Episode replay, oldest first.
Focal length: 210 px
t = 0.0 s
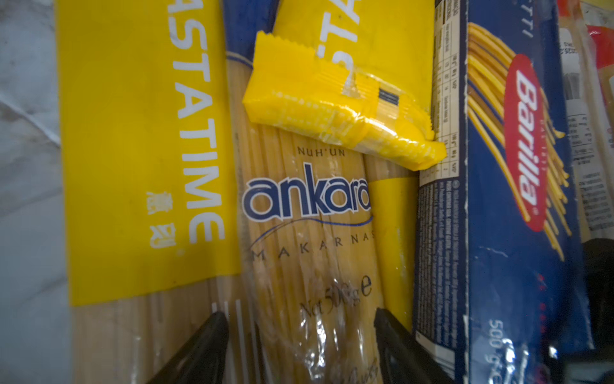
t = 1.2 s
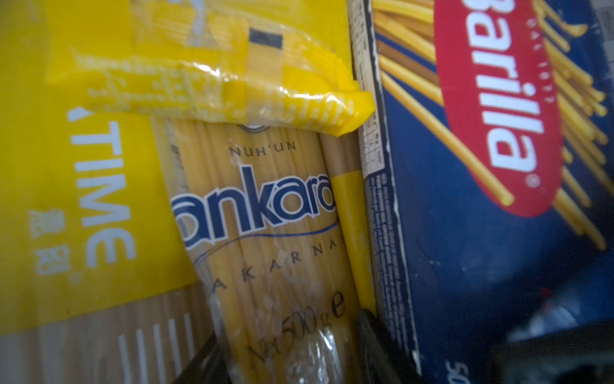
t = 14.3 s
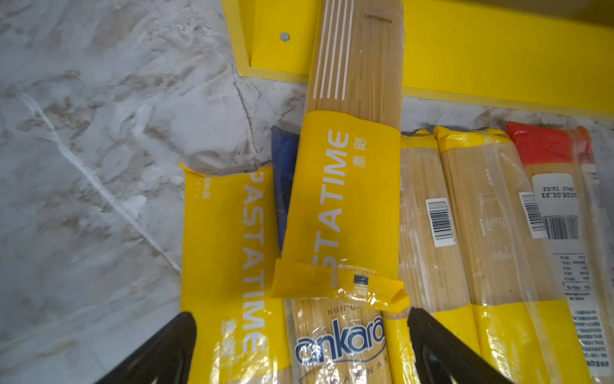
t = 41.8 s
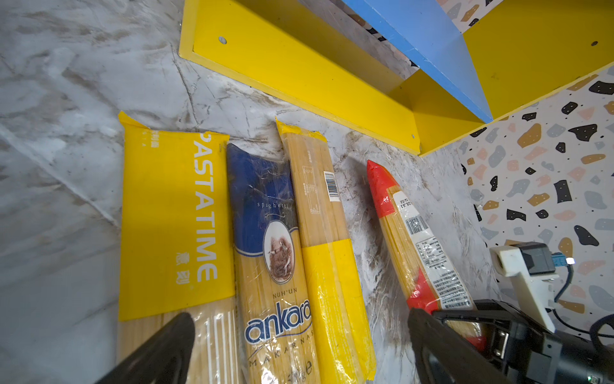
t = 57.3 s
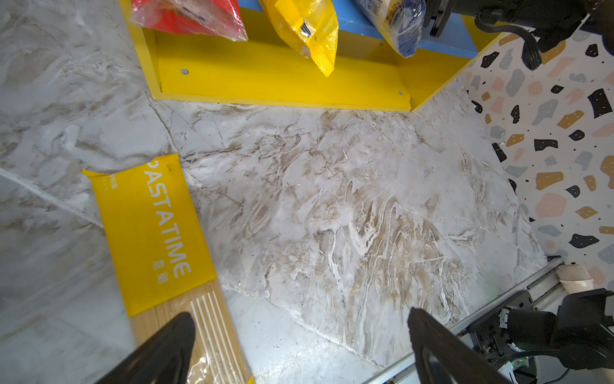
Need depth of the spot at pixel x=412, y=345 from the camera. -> About 9.2 cm
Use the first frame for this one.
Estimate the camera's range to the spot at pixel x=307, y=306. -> About 9.5 cm
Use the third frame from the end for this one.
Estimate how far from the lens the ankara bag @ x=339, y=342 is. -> About 15.4 cm
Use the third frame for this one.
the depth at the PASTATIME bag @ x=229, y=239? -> About 16.2 cm
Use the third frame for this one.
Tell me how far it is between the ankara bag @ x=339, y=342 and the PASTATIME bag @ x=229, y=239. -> About 10.6 cm
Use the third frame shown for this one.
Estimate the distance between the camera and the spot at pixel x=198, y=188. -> About 17.0 cm
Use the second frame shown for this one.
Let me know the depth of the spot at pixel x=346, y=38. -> About 9.1 cm
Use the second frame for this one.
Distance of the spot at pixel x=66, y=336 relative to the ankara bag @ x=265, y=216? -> About 8.1 cm
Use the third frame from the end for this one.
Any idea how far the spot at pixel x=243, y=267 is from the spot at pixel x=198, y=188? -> About 6.8 cm
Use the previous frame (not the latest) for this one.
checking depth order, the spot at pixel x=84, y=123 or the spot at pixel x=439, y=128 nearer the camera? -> The spot at pixel x=84, y=123
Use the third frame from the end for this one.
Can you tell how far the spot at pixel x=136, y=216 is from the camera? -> About 18.2 cm
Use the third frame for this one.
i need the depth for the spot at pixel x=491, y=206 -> About 18.8 cm
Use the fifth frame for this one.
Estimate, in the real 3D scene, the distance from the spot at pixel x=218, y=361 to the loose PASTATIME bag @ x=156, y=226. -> About 14.3 cm
